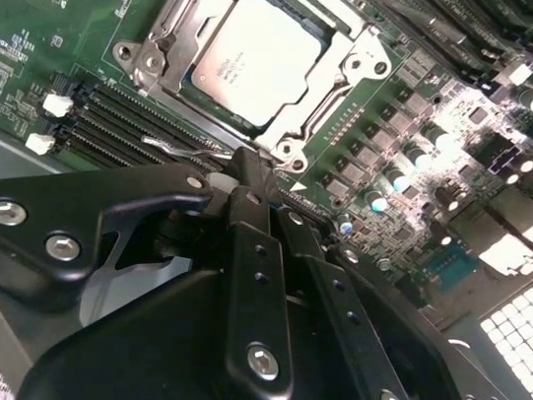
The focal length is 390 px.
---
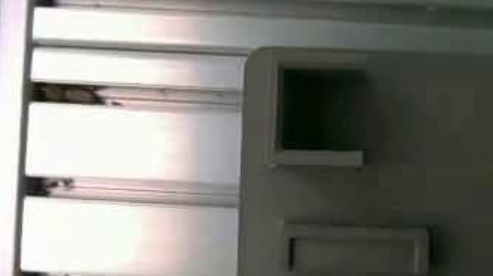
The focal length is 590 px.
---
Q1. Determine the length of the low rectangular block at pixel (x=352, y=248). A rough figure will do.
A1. approx. 2 in

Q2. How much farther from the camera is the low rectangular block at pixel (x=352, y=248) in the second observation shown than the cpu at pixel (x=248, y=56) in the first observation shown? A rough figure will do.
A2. 3 in

